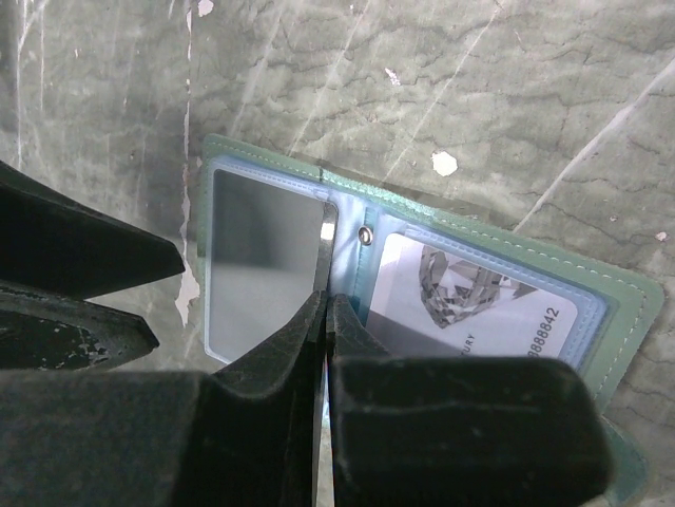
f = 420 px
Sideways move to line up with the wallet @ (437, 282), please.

I'd say 3.1 centimetres to the right.

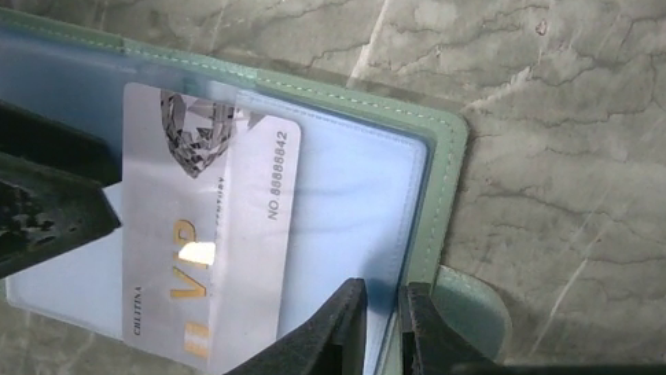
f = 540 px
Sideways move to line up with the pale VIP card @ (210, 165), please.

I'd say 5.1 centimetres to the left.

